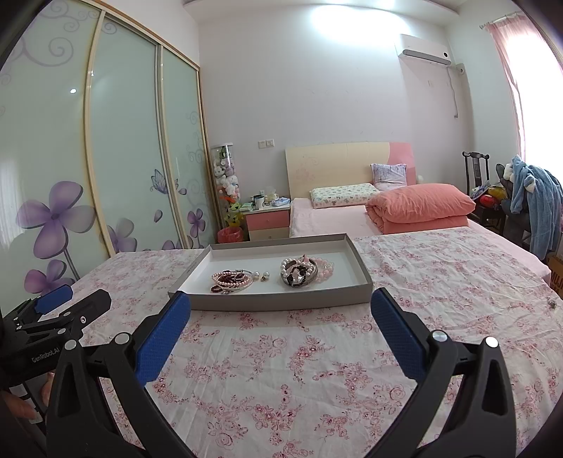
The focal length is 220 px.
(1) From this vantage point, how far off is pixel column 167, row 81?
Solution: 141.3 cm
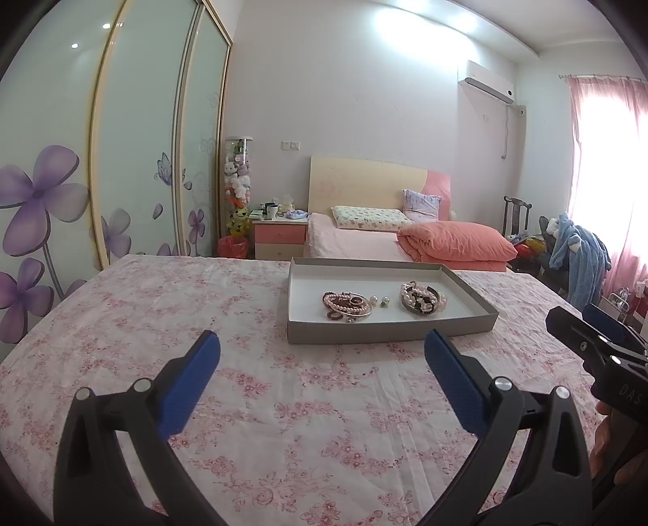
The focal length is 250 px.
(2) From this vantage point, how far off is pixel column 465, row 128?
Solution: 218.1 cm
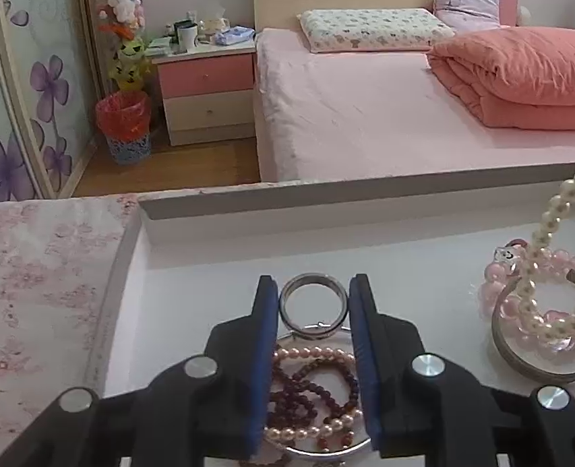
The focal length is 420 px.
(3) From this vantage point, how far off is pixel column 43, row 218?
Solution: 29.2 cm
